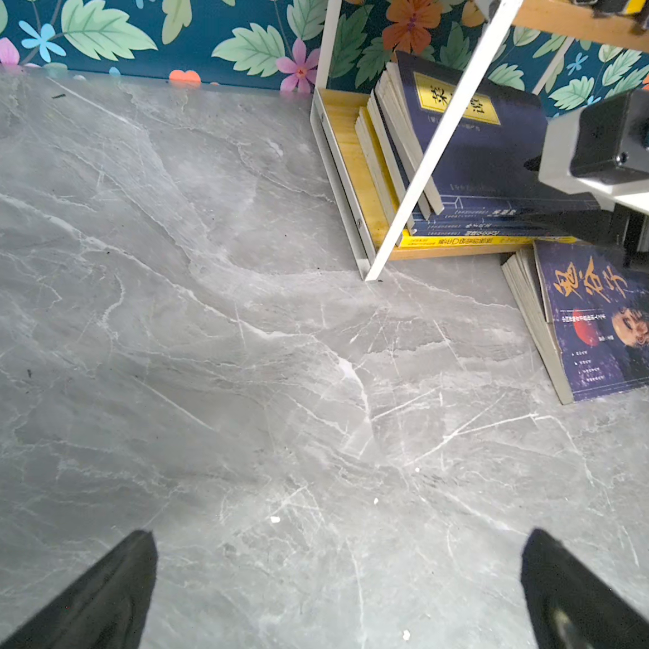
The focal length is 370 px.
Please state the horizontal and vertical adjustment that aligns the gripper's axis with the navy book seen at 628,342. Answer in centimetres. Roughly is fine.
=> 30 centimetres to the right / 9 centimetres down
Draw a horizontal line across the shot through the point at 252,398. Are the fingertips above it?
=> no
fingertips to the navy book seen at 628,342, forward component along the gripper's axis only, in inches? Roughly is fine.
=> 11 inches
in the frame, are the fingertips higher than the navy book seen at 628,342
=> no
